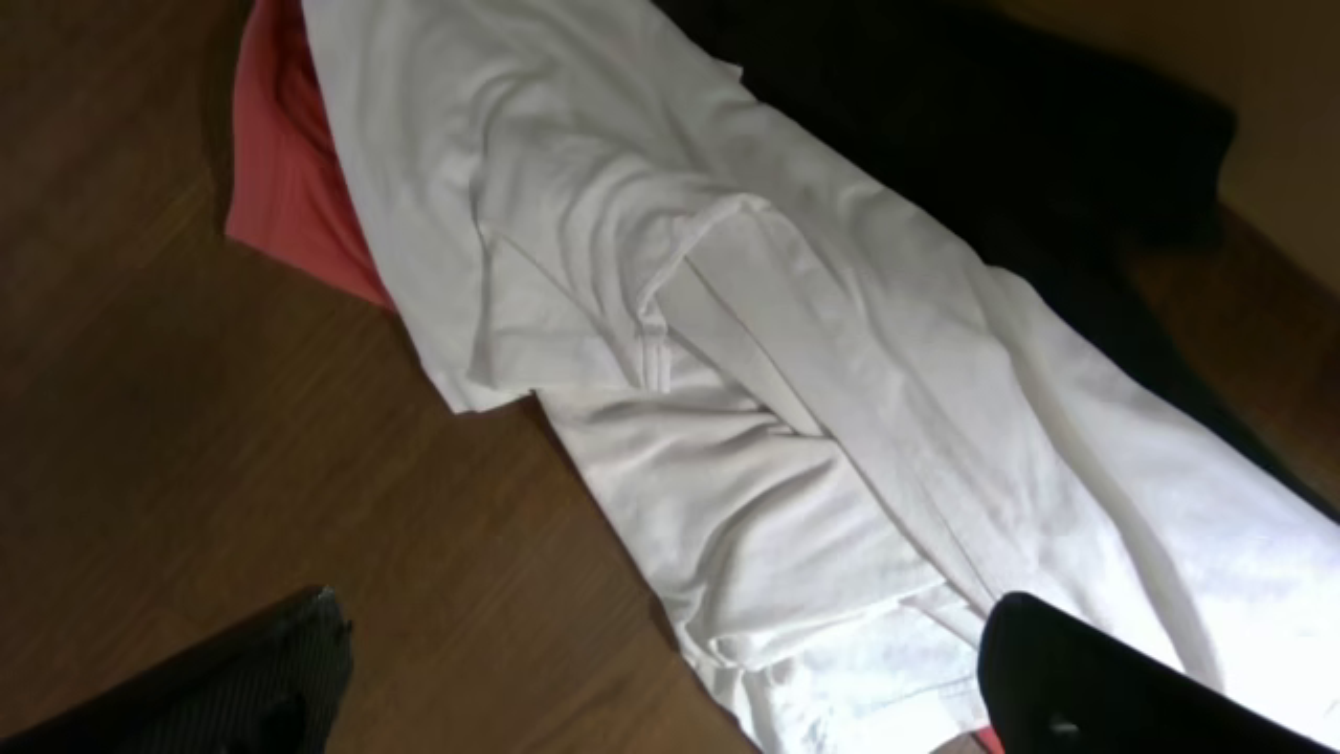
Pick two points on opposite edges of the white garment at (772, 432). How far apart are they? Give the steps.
Physical span ≈ 19.9 cm
Edges: (653, 586), (936, 225)
Span in the image = √((936 − 653)² + (586 − 225)²) = 459 px
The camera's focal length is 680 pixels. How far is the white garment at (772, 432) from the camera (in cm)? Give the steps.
Distance = focal length × physical span / span in the image = 680 × 19.9 / 459 = 29.5 cm
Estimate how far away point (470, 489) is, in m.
0.297
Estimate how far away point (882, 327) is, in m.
0.280
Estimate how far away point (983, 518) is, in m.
0.284
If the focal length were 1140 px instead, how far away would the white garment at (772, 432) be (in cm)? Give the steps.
Distance = focal length × physical span / span in the image = 1140 × 19.9 / 459 = 49.4 cm
